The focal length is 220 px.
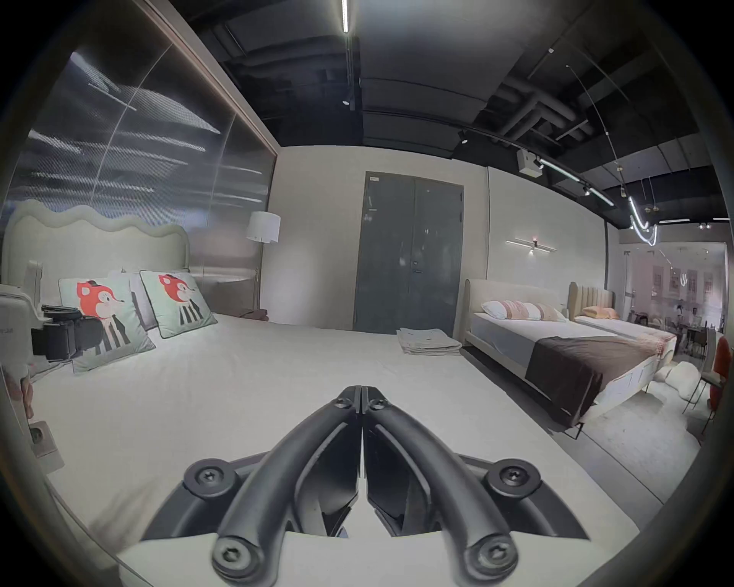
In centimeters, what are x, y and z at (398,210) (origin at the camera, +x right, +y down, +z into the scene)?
(43.0, -114.6, 280.8)

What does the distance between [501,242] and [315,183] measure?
2.881 meters

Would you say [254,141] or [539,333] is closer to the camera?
[539,333]

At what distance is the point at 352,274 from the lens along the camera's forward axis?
287.9cm

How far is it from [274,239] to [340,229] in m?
0.951

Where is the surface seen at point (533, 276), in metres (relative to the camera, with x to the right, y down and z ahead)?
(2.702, -0.301, 2.859)

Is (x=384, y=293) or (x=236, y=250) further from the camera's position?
(x=384, y=293)

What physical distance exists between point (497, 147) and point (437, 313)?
3047mm

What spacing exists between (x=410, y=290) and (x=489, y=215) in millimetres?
1693

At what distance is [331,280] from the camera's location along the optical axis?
2881 mm

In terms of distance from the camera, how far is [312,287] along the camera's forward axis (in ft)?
9.462

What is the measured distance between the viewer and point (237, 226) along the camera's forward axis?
7.046 ft

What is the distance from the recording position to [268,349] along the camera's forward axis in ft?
2.871

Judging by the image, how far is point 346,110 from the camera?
263.7cm

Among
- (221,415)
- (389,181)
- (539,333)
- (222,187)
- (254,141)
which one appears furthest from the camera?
(389,181)

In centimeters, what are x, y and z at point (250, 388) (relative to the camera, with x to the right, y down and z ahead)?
(-35.1, 28.2, 55.5)

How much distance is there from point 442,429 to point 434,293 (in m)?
2.589

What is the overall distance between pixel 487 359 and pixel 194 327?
2845mm

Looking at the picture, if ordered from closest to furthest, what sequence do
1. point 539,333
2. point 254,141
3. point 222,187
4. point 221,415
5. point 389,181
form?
1. point 221,415
2. point 539,333
3. point 222,187
4. point 254,141
5. point 389,181

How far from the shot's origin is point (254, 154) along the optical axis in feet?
7.045

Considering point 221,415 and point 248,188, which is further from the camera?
point 248,188

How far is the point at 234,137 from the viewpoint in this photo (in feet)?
5.379

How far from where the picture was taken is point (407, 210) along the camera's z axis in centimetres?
280.8
